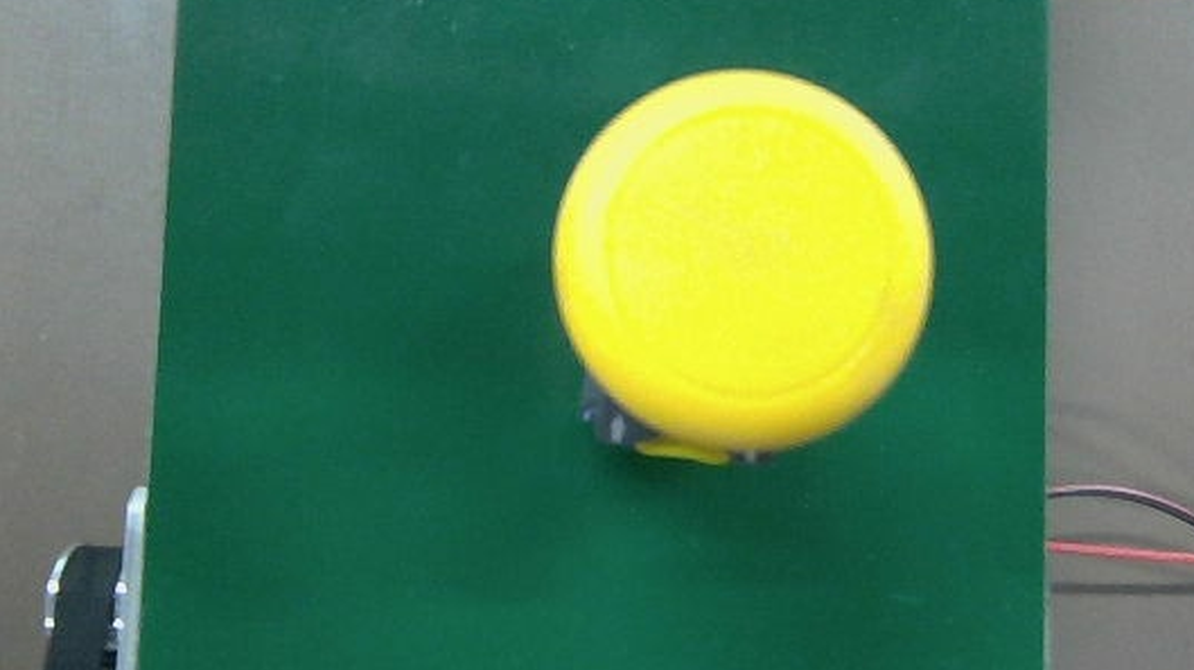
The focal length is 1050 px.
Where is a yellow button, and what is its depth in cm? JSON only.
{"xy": [743, 231], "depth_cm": 12.0}
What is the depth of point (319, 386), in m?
0.167
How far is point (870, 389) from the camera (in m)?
0.121
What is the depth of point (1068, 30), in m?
0.257
